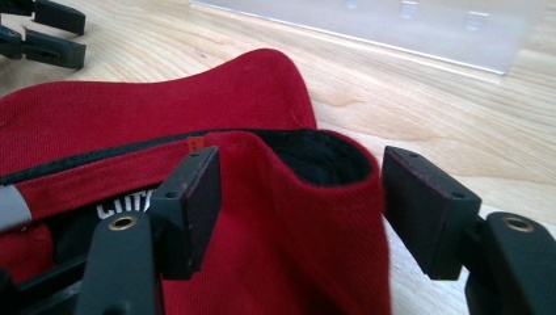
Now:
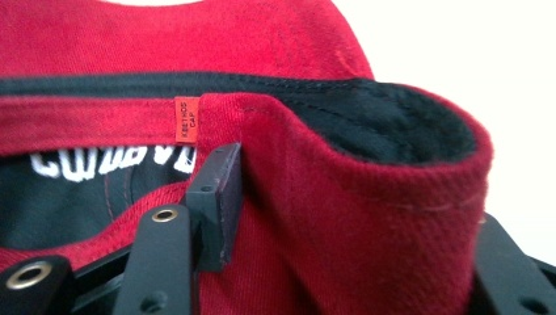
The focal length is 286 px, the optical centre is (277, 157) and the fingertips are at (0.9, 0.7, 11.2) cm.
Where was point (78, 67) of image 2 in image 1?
[122, 139]
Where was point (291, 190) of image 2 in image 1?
[279, 205]
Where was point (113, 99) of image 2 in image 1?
[146, 149]
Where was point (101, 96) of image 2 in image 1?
[139, 149]
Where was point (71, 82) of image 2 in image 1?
[119, 148]
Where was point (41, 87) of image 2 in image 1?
[100, 155]
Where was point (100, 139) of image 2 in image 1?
[144, 180]
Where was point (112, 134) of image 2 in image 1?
[151, 174]
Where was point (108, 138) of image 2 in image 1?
[149, 178]
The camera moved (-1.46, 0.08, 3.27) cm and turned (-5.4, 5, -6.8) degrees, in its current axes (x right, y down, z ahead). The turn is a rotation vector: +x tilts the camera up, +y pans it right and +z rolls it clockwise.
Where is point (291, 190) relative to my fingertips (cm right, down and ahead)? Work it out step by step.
In image 1: (279, 205)
Lens distortion: small
With the camera's turn undone = (279, 205) rotated by (5.4, -5, 6.8) degrees = (250, 176)
Disparity in x = 250 - 291 = -41 px
Pixels from centre = 250 - 277 = -27 px
Depth = (focal length * move right - pixels from centre * move ahead) / disparity = (286 * (-1.46) - (-27) * 3.27) / (-41) = (-417.56 - (-88.29)) / (-41) = -329.27 / (-41) = 8.0 cm
Right of the camera = (x - centre x) * depth / focal length = (291 - 277) * 8.0 / 286 = 0.4 cm
Down from the camera = (y - centre y) * depth / focal length = (190 - 157) * 8.0 / 286 = 0.9 cm
From the fingertips = (right, down, depth) - fingertips = (0.4, 0.9, 8.0) - (0.9, 0.7, 11.2) = (-0.5, 0.2, -3.2) cm
Would closing now pinch that exact spot? maybe
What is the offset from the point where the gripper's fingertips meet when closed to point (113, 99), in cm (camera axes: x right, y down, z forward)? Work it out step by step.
In image 1: (146, 149)
Lens distortion: small
With the camera's turn undone = (146, 149) rotated by (5.4, -5, 6.8) degrees = (117, 103)
Disparity in x = 117 - 113 = 4 px, too small to triangulate
Depth ≈ 11.3 cm
Right of the camera = (x - centre x) * depth / focal length = (113 - 277) * 11.3 / 286 = -6.5 cm
Down from the camera = (y - centre y) * depth / focal length = (99 - 157) * 11.3 / 286 = -2.3 cm
From the fingertips = (right, down, depth) - fingertips = (-6.5, -2.3, 11.3) - (0.9, 0.7, 11.2) = (-7.4, -3.0, 0.1) cm
Would closing now pinch that exact spot? no
